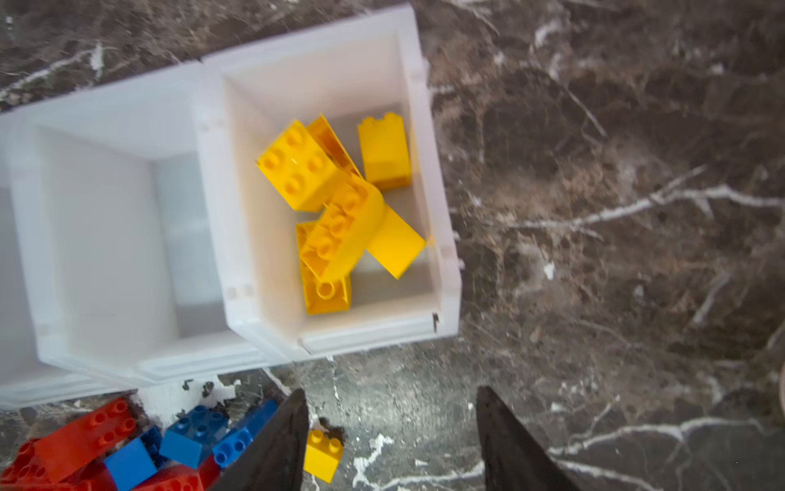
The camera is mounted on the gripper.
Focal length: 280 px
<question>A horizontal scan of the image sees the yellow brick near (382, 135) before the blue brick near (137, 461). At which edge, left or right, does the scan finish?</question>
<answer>left</answer>
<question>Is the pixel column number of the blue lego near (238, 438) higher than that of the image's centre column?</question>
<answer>no</answer>
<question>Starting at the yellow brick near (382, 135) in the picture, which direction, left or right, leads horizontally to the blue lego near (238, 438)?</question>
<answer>left</answer>
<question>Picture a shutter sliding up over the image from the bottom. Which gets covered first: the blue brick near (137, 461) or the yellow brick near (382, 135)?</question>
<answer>the blue brick</answer>
